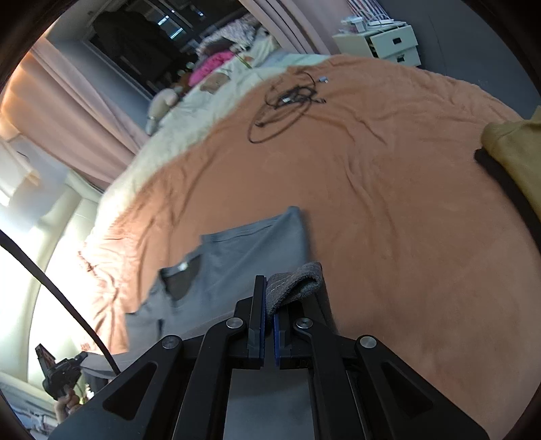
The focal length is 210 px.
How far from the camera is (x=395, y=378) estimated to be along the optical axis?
48 mm

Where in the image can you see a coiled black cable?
(284, 105)

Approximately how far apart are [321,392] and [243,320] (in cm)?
4.4

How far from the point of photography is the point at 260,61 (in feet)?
3.864

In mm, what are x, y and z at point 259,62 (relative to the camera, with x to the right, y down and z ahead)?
(-63, -1185, 1185)

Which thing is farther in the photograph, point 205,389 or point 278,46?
point 278,46

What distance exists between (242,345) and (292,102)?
1.779 feet

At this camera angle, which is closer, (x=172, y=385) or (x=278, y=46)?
(x=172, y=385)

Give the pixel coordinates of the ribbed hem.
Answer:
(298, 281)

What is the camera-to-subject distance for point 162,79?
129.9cm

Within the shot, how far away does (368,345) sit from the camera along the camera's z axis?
6.4cm

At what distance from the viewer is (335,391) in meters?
0.044

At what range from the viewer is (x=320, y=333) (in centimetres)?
7.2

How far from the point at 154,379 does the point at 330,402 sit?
0.170 feet

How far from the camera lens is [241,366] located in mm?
67

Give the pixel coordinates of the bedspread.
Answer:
(389, 220)

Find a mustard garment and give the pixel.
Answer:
(517, 152)

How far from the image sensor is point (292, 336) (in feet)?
0.251

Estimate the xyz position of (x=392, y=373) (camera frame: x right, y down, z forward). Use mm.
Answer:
(42, 49, 50)

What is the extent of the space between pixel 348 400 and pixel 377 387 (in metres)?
0.011
